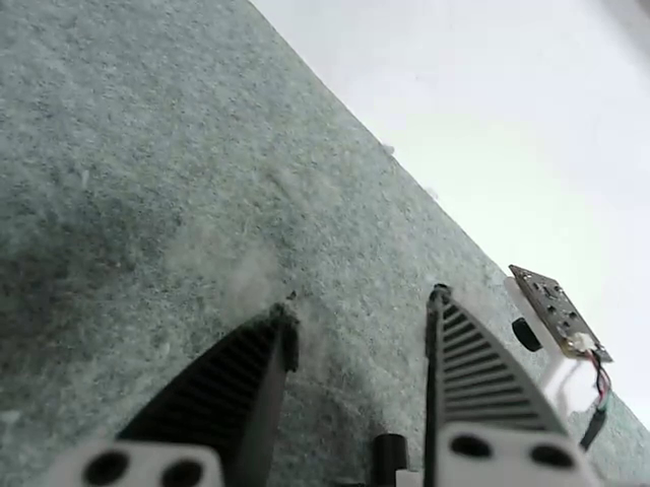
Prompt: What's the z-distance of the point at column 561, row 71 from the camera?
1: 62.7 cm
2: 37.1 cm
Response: 2

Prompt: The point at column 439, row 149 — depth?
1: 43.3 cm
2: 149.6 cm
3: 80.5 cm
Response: 1

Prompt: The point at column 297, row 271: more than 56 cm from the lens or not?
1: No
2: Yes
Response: 1

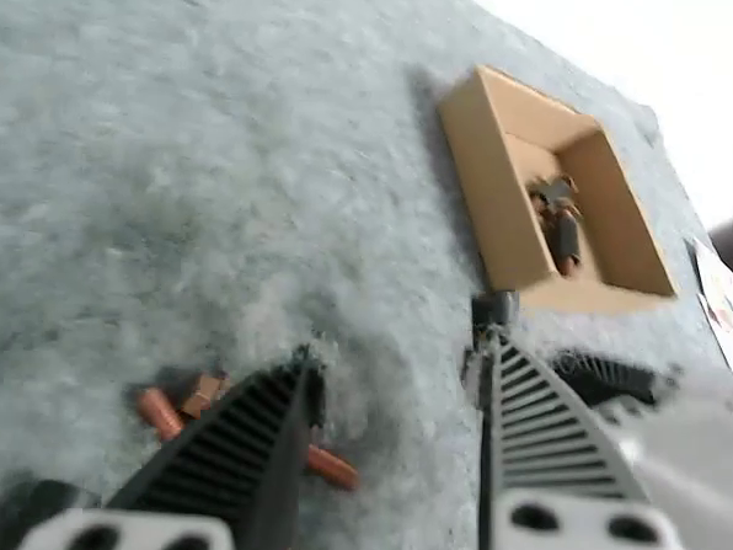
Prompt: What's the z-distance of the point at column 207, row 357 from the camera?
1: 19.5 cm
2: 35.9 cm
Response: 1

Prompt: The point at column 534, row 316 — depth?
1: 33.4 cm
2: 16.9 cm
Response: 1

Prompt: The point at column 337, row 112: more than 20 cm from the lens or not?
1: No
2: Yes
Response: 2

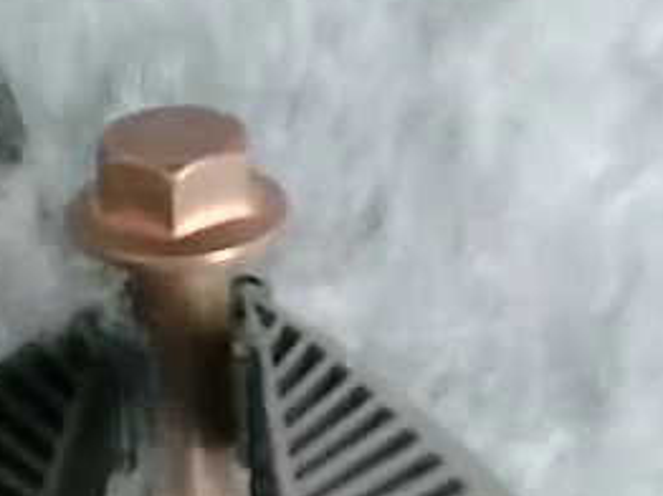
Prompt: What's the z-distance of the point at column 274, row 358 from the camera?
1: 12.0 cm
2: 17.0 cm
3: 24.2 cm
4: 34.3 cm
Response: 1

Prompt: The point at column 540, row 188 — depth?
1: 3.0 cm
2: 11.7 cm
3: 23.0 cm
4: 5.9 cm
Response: 3

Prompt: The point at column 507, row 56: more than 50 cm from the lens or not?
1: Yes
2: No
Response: 2

